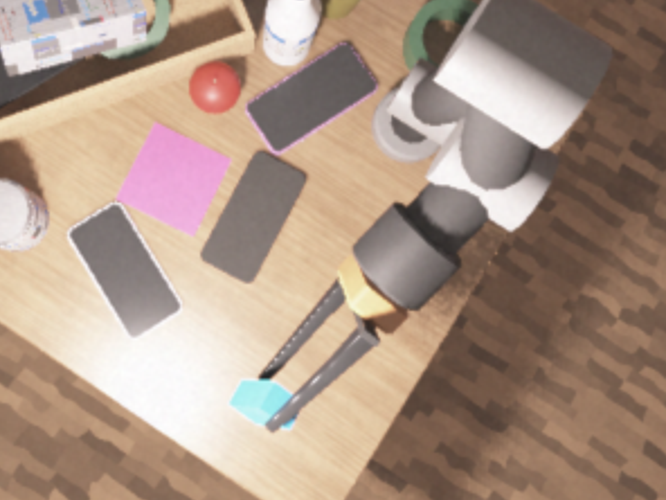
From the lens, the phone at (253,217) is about 115 centimeters away.
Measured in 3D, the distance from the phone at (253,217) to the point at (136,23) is 27 centimeters.
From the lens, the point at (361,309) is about 74 centimeters away.
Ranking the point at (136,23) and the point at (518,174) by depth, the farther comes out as the point at (136,23).
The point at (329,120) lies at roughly 116 centimeters from the camera.
